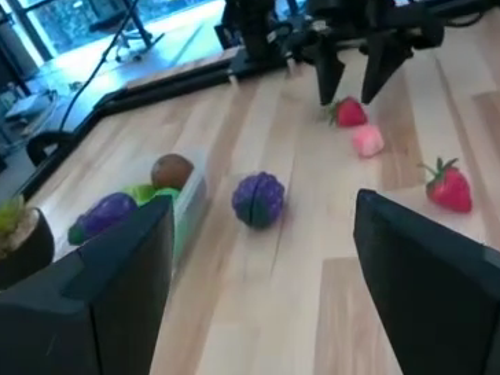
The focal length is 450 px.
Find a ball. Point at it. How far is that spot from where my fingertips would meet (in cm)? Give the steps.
Where the fingertips would meet: at (261, 213), depth ≈ 11.0 cm
Ball: at (257, 199), depth ≈ 41.1 cm
Forward = object depth - fingertip depth = 41.1 - 11.0 = 30.1 cm
Right of the fingertips ≈ 2.4 cm
Down from the fingertips ≈ 4.0 cm
Distance = sqrt(forward^2 + right^2 + down^2) = sqrt(30.1^2 + 2.4^2 + 4.0^2) = 30.5 cm
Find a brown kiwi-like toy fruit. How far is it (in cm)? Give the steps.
Location: (171, 171)
Edges: (151, 170), (191, 173)
Size in pixels = sqrt((191 - 151)^2 + (173 - 170)^2) = 40 px
Real size ≈ 4.3 cm
Distance = focal length * real size / size in pixels = 450 * 4.3 / 40 = 48.4 cm
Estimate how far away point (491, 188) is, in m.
0.36
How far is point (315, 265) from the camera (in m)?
0.37
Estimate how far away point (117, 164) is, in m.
0.70
